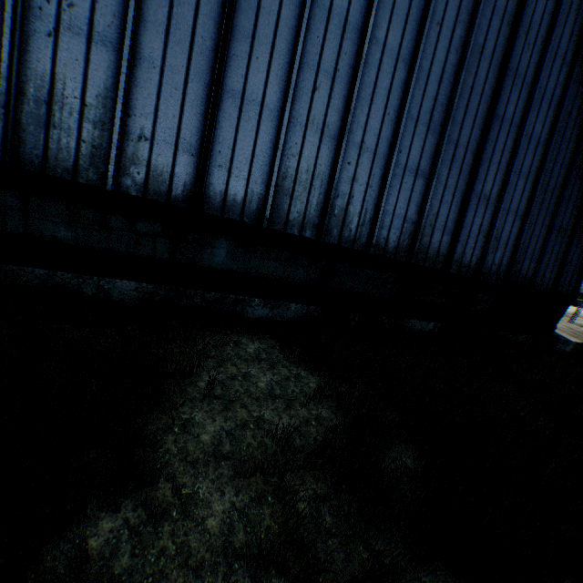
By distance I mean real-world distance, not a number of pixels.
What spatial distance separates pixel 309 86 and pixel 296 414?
6.45 m

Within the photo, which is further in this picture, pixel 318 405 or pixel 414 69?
pixel 414 69

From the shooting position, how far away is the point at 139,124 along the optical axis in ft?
17.0

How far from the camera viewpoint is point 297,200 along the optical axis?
258 inches

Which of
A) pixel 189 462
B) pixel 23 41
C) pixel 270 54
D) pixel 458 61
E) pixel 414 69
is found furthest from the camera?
pixel 458 61

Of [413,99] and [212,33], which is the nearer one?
[212,33]

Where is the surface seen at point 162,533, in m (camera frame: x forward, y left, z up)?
(2.69, 1.19, -2.23)

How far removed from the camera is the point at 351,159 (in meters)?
6.84

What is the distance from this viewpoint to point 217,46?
17.6 ft

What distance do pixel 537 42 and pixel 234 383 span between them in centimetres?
1217

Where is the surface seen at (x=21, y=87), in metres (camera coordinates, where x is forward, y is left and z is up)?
(4.51, 4.18, 3.15)

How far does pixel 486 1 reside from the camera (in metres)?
7.35

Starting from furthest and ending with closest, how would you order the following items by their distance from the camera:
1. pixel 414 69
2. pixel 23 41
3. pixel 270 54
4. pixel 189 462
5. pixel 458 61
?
1. pixel 458 61
2. pixel 414 69
3. pixel 270 54
4. pixel 23 41
5. pixel 189 462

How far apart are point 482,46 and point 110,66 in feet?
28.9

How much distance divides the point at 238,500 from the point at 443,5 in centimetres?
1064

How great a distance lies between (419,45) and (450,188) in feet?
11.4

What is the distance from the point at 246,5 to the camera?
17.7 feet

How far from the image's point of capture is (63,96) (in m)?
4.71

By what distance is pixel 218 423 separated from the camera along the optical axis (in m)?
4.00

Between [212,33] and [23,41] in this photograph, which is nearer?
[23,41]

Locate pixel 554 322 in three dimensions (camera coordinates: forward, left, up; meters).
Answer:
(11.86, -10.69, -1.24)

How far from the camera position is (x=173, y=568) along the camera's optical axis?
2.48m

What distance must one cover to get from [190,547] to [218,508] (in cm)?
40
